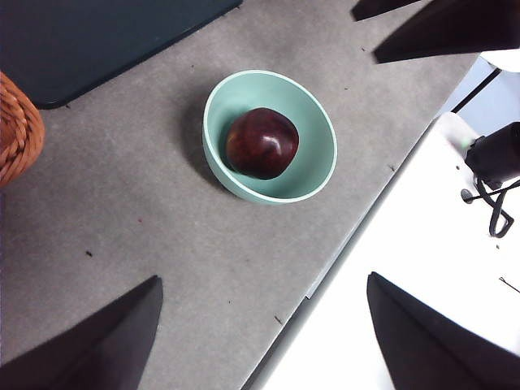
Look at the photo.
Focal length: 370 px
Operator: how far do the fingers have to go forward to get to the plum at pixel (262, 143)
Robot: The gripper's remaining advance to be level with the plum at pixel (262, 143) is 7.3 inches.
